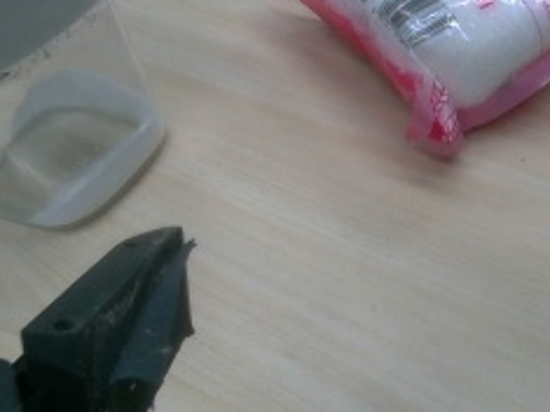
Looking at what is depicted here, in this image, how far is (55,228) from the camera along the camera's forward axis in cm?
20.8

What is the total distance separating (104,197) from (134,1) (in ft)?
0.51

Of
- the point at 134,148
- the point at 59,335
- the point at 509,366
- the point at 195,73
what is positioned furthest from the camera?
the point at 195,73

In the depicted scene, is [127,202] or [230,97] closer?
[127,202]

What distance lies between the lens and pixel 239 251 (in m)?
0.18

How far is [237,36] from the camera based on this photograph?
27.2 cm

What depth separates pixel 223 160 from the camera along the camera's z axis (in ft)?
0.71

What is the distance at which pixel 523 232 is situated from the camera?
16.9 cm

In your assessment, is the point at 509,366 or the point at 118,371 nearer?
the point at 118,371

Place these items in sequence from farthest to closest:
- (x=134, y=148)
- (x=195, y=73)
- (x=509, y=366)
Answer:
(x=195, y=73) → (x=134, y=148) → (x=509, y=366)

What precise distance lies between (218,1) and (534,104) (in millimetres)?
184

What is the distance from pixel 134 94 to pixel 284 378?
0.14 m

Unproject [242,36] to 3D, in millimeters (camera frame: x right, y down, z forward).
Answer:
(-16, -89, 271)

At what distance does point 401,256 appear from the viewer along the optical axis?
172 millimetres

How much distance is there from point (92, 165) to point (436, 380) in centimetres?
16.3

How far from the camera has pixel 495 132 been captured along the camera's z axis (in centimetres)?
20.0

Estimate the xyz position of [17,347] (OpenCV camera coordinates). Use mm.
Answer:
(-85, 47, 177)

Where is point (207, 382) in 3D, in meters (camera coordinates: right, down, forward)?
(-0.020, 0.054, 0.157)

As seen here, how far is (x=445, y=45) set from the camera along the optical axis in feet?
0.57

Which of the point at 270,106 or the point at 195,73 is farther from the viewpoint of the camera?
the point at 195,73

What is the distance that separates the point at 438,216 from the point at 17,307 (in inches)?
5.99

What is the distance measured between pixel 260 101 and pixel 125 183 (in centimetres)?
6.9

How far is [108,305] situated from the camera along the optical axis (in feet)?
0.23
